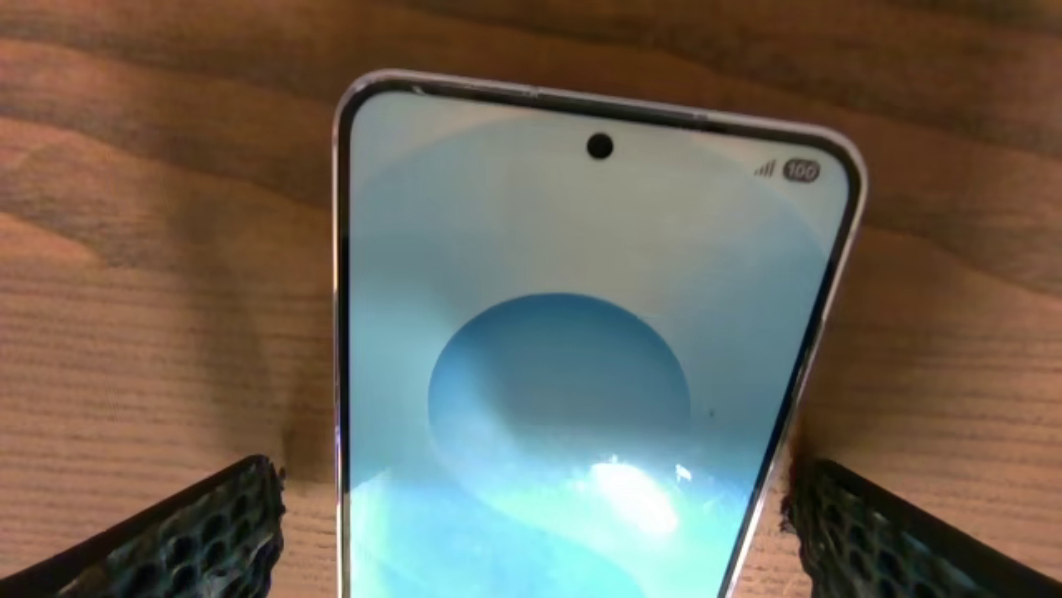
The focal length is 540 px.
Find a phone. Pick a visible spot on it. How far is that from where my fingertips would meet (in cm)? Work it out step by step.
Where the fingertips would meet: pixel (529, 491), depth ≈ 9.5 cm
Phone: pixel (591, 240), depth ≈ 7.7 cm
Forward = object depth − fingertip depth = 7.7 − 9.5 = -1.8 cm
Right of the fingertips ≈ 0.9 cm
Down from the fingertips ≈ -4.2 cm
Total distance = √(forward² + right² + down²) = √((-1.8)² + 0.9² + (-4.2)²) = 4.7 cm
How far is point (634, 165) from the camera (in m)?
0.074
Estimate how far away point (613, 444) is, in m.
0.087
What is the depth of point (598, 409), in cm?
8.5
